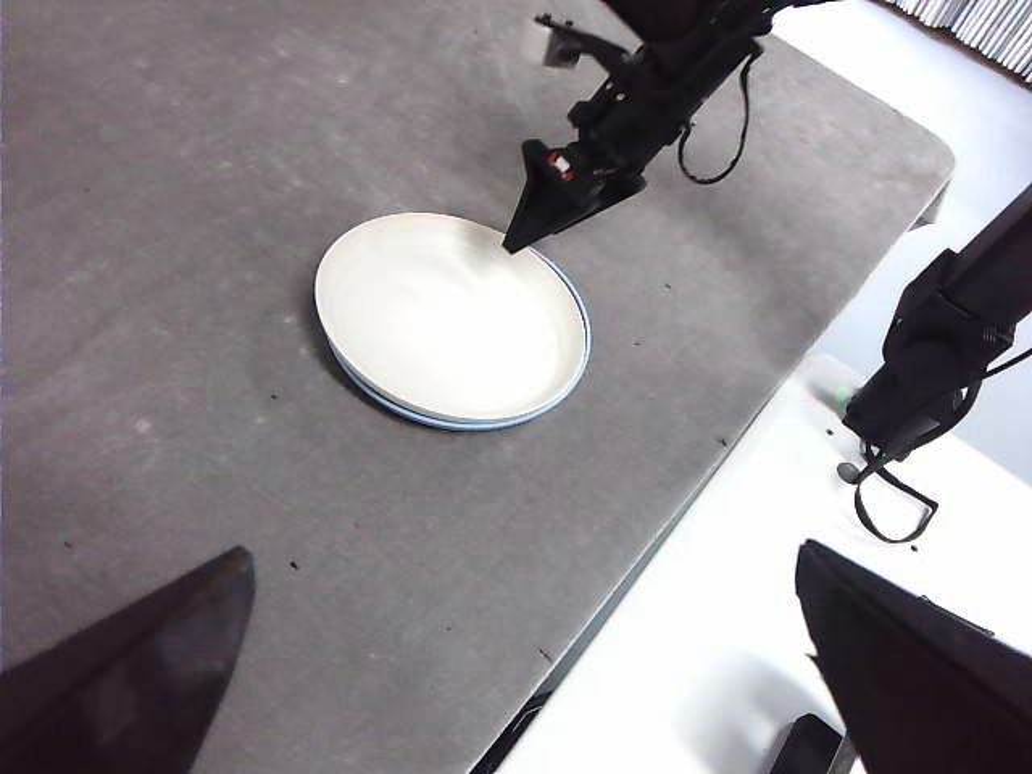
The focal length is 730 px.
Is the white plate at (x=463, y=334) small enough across to fit a 300 mm opening?

yes

depth from camera for the white plate at (x=463, y=334)
(in mm) Digits only.

555

